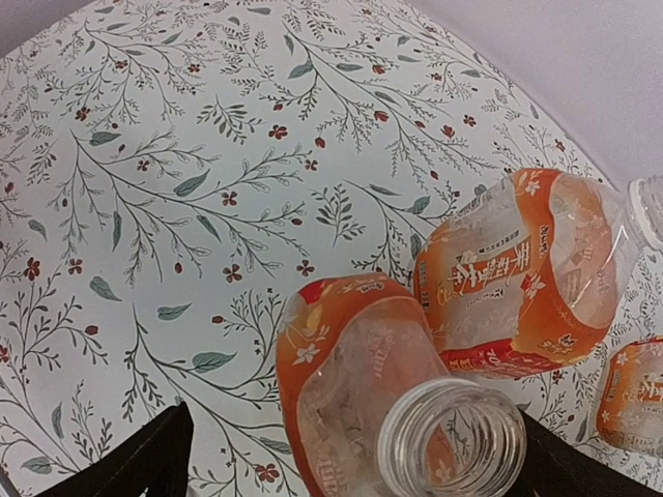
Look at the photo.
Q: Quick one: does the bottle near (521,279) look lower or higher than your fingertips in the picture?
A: higher
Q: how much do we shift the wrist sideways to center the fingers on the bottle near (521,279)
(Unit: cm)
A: 9.6cm to the right
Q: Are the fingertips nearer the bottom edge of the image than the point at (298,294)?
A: yes
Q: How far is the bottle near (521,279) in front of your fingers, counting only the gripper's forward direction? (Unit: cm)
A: approximately 7.9cm
